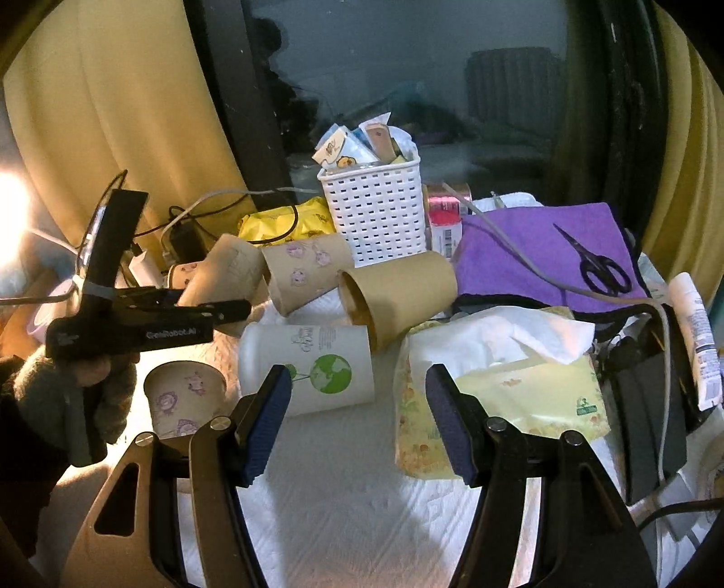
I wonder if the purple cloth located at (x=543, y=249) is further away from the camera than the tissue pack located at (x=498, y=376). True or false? True
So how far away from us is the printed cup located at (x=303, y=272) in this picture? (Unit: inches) About 9.5 in
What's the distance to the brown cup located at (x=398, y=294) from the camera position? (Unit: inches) About 7.5 in
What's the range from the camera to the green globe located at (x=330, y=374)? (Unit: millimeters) About 163 mm
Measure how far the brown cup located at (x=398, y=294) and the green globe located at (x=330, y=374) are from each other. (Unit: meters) About 0.071 m
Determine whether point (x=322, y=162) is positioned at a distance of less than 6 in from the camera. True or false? False
